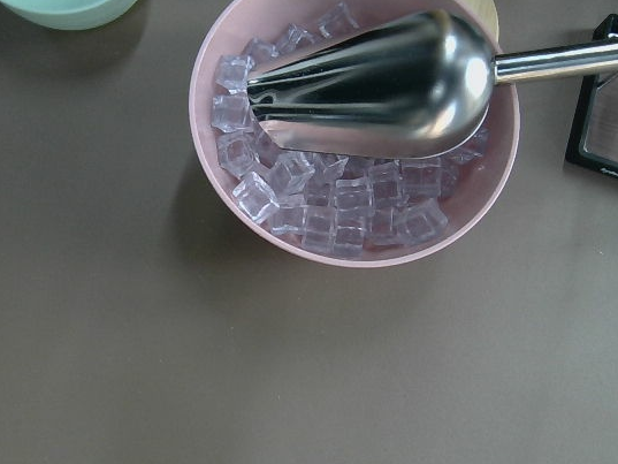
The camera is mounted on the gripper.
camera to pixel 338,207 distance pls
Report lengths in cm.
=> 34.7
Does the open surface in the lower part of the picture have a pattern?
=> No, it looks plain, with only a few tiny specks.
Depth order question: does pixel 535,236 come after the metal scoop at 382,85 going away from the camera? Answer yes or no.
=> Yes
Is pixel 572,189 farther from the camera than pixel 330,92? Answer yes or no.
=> Yes
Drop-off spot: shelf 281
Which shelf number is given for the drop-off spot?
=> Shelf 281
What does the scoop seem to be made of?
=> Shiny metal, likely stainless steel
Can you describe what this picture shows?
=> A shiny scoop rests on clear cubes in a round pink container on a plain grey-brown surface, with parts of a pale green item and a black-edged item at the edges of the view.
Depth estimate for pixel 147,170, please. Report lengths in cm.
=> 39.4
